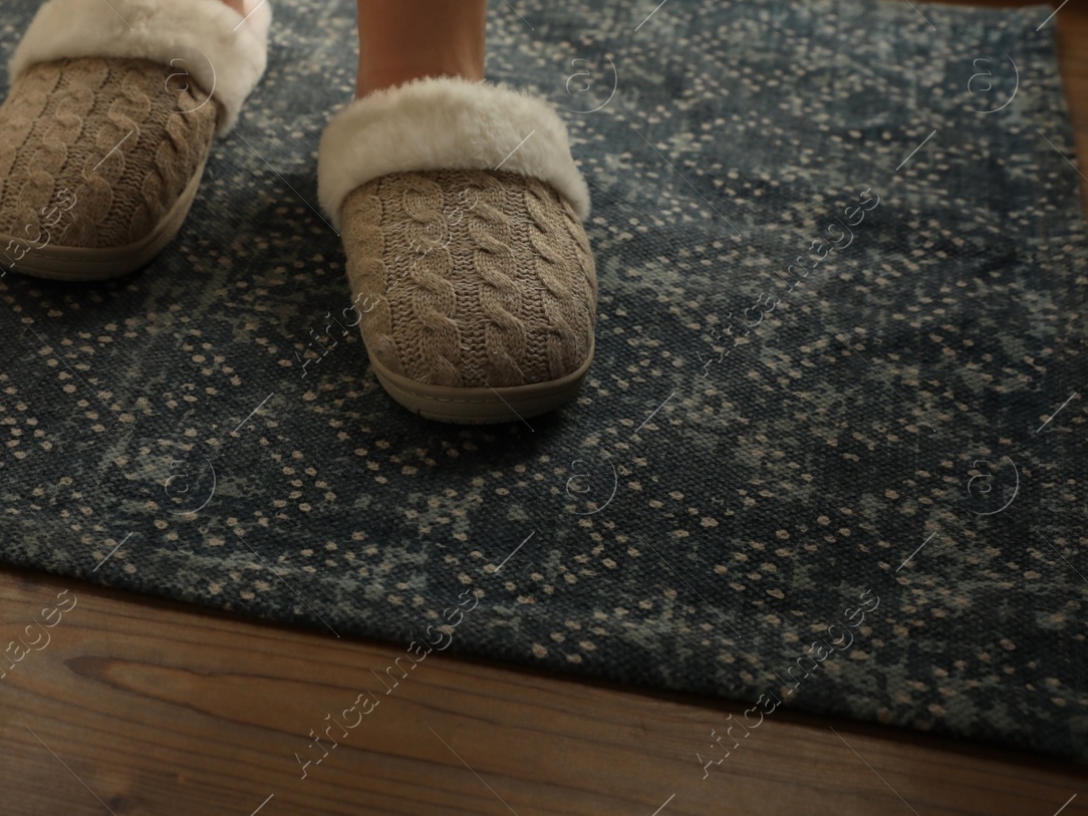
the beige knitted slipper at <463, 248> width (real): 10.1 centimeters
